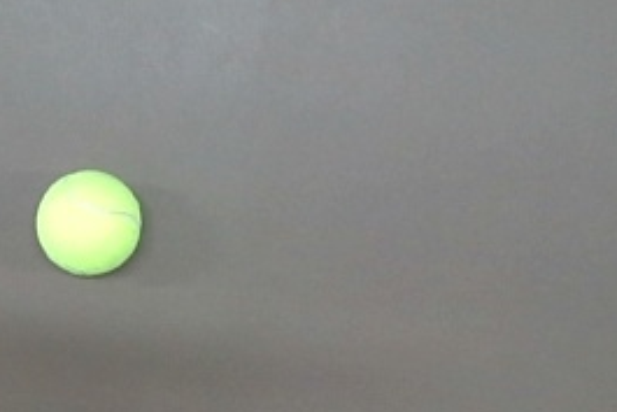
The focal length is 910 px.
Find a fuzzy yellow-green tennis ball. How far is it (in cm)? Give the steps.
Location: (89, 222)
Edge pixels: (36, 223), (140, 223)
Size in pixels = 140 - 36 = 104 px
Physical size ~ 6.5 cm
Depth = focal length * physical size / size in pixels = 910 * 6.5 / 104 = 56.9 cm
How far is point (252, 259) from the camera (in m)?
0.613
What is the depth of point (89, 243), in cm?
55.4
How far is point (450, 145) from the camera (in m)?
0.605
